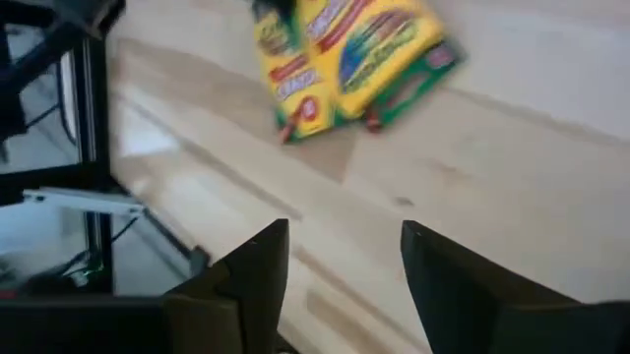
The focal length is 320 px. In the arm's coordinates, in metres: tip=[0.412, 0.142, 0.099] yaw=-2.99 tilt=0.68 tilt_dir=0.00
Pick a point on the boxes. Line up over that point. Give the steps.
Boxes: pixel (345, 59)
Going straight down, the gripper lands at: (446, 171)
Error right in the image ≈ -0.065 m
Error up in the image ≈ 0.067 m
Image right, in the arm's axes = (cos(yaw), sin(yaw)) = (cos(-2.99), sin(-2.99)) = (-0.989, -0.151)
Image up, in the arm's axes = (-sin(yaw), cos(yaw)) = (0.151, -0.989)
Move = error right × image right + error up × image up = -0.065 × (-0.989, -0.151) + 0.067 × (0.151, -0.989) = (0.074, -0.056) m
New position = tip + move = (0.412, 0.142) + (0.074, -0.056) = (0.486, 0.086) m
Length of the move = √(0.074² + (-0.056)²) = 0.093 m
Lined up to begin with (within 0.02 m)? 0.093 ≥ 0.02, so no
